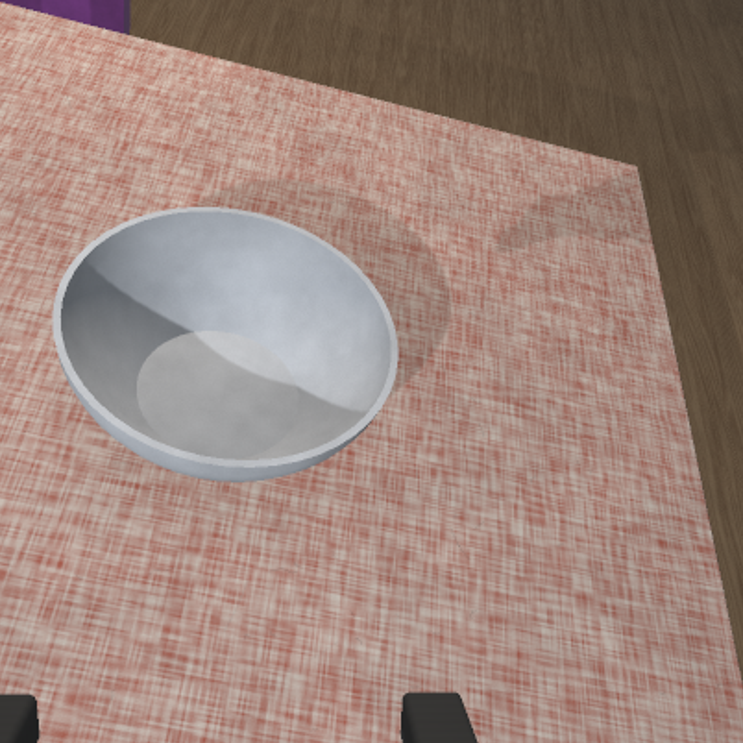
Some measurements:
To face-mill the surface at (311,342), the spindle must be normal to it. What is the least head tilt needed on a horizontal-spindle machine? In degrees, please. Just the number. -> 45
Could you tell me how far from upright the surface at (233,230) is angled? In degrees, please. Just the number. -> 14
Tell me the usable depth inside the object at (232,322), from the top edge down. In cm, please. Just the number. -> 6.1
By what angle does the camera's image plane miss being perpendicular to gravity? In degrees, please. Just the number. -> 43
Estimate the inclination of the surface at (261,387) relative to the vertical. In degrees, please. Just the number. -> 90
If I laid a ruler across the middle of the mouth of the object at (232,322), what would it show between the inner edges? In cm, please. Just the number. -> 17.8
